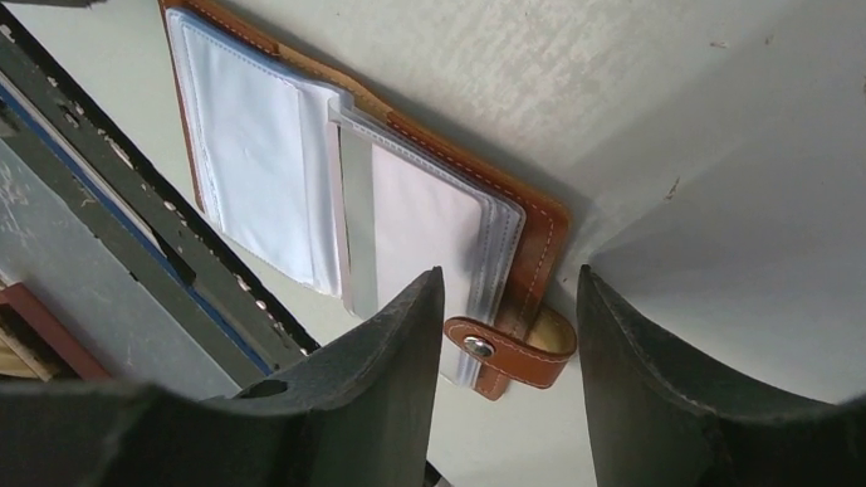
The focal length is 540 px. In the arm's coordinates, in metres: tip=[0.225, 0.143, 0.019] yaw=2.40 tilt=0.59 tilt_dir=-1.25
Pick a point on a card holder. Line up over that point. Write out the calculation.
Card holder: at (338, 188)
Going straight down, the gripper lands at: (511, 278)
Error right in the picture ≈ -0.060 m
Error up in the picture ≈ 0.011 m
Picture right, in the arm's axes = (cos(yaw), sin(yaw)) = (cos(2.40), sin(2.40)) = (-0.737, 0.675)
Picture up, in the arm's axes = (-sin(yaw), cos(yaw)) = (-0.675, -0.737)
Move = error right * picture right + error up * picture up = -0.060 * (-0.737, 0.675) + 0.011 * (-0.675, -0.737) = (0.037, -0.049) m
Goal = tip + move = (0.225, 0.143) + (0.037, -0.049) = (0.262, 0.094) m
Distance to move = sqrt(0.037^2 + (-0.049)^2) = 0.061 m
Lined up to begin with (within 0.02 m)? 0.061 >= 0.02, so no
